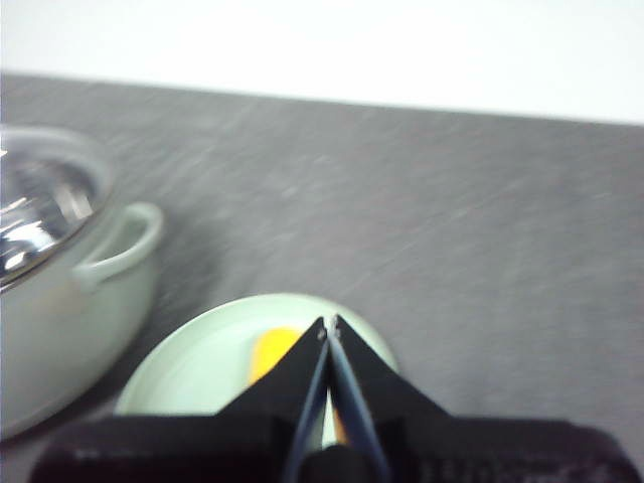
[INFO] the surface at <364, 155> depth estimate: 641 mm.
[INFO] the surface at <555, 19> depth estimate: 627 mm.
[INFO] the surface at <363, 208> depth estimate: 545 mm.
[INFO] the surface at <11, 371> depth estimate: 285 mm.
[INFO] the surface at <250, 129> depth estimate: 710 mm.
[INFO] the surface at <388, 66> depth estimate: 731 mm.
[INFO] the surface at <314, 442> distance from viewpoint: 101 mm.
